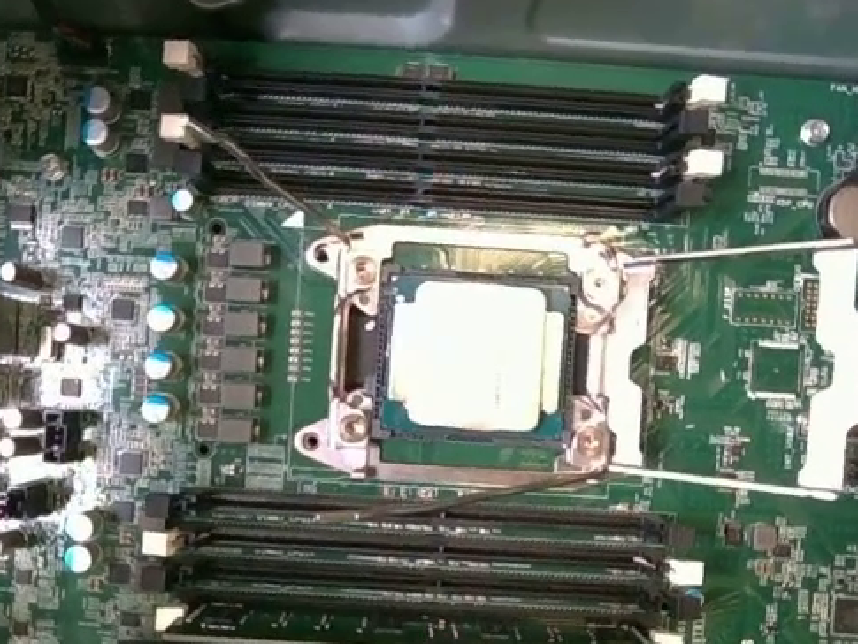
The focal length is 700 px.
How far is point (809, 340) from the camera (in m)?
0.212
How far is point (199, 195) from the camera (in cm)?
20.6
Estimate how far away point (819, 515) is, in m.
0.211
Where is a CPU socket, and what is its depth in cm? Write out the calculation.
Position in the image: (485, 344)
Endpoints: (332, 348), (629, 366)
Apparent size = √((629 − 332)² + (366 − 348)²) = 298 px
True size ≈ 8.7 cm
Depth = focal length × true size / apparent size = 700 × 8.7 / 298 = 20.4 cm
